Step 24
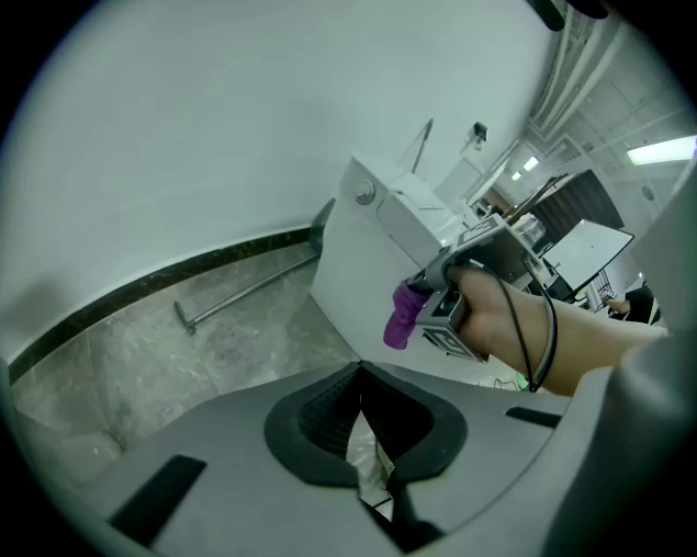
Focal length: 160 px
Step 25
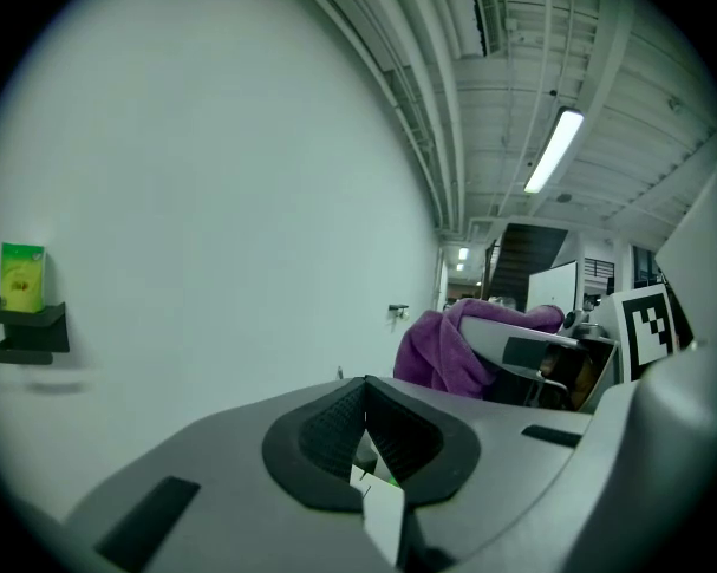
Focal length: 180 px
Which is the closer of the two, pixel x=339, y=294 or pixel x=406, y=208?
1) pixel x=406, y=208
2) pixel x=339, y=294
2) pixel x=339, y=294

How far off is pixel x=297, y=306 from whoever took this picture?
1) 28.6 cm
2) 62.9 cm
2) 62.9 cm

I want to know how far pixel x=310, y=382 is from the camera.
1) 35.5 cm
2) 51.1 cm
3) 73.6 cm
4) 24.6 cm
3) 73.6 cm

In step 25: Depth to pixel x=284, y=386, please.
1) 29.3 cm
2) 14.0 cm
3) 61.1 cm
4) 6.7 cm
3) 61.1 cm

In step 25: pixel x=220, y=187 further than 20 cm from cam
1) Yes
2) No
1) Yes

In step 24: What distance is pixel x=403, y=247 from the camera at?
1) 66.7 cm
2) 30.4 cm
2) 30.4 cm

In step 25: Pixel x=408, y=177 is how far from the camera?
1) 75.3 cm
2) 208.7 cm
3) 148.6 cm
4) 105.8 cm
3) 148.6 cm

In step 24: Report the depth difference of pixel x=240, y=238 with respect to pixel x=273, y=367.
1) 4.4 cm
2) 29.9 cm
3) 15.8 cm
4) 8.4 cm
4) 8.4 cm

